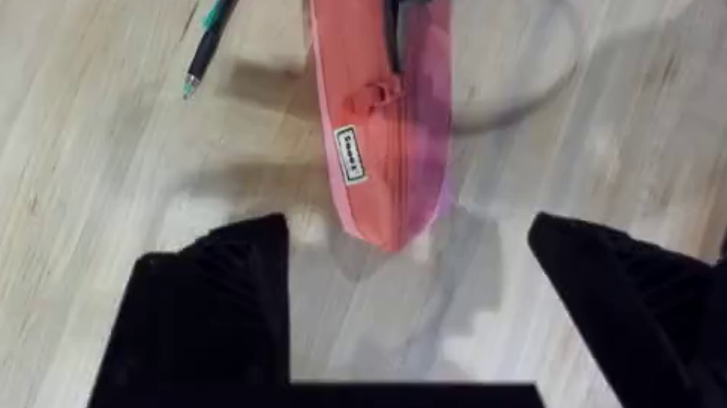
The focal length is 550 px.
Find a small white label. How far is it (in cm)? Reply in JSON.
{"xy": [345, 134], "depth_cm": 33.5}
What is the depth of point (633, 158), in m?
0.385
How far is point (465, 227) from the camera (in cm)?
38.6
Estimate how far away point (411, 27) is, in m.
0.310
